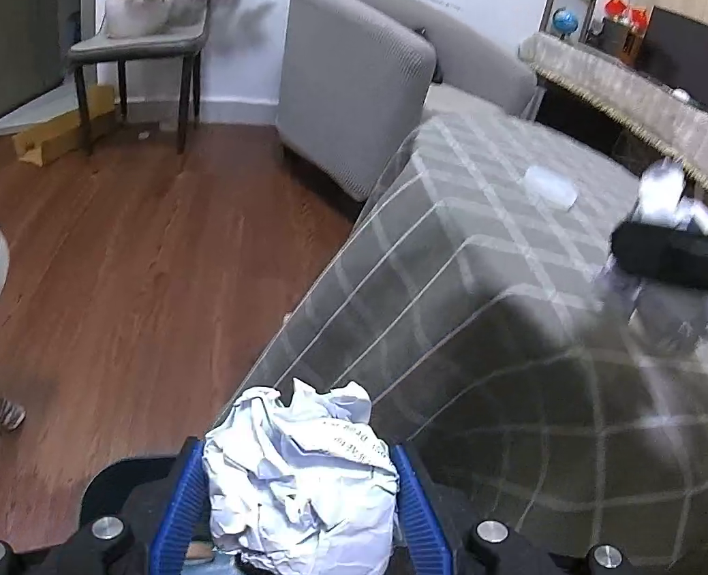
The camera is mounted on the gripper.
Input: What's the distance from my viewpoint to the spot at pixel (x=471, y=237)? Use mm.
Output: Seen from the camera, the spot at pixel (x=471, y=237) lies at a depth of 195 mm.
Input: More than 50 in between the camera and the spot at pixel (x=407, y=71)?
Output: No
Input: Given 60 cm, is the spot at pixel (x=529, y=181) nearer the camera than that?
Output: Yes
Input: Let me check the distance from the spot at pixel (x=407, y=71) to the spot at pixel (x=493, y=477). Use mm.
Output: The vector from the spot at pixel (x=407, y=71) to the spot at pixel (x=493, y=477) has a length of 852 mm.
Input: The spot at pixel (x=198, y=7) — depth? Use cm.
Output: Along the camera's viewing axis, the spot at pixel (x=198, y=7) is 114 cm out.
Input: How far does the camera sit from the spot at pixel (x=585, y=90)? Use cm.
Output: The estimated depth of the spot at pixel (x=585, y=90) from the camera is 121 cm.
